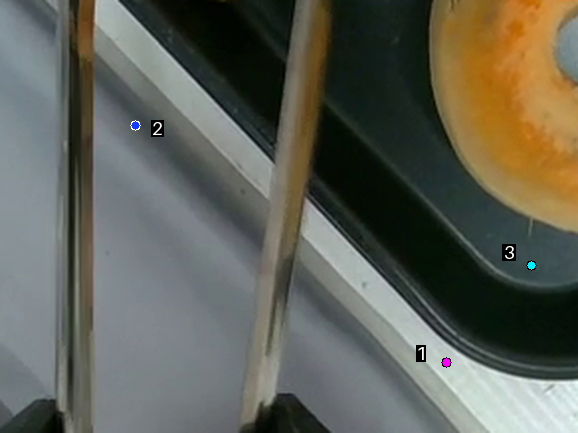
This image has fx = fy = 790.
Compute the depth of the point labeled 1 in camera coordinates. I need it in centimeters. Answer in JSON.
{"result_cm": 23.3}
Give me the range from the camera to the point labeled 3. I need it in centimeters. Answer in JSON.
{"result_cm": 22.0}
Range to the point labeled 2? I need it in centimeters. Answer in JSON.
{"result_cm": 22.9}
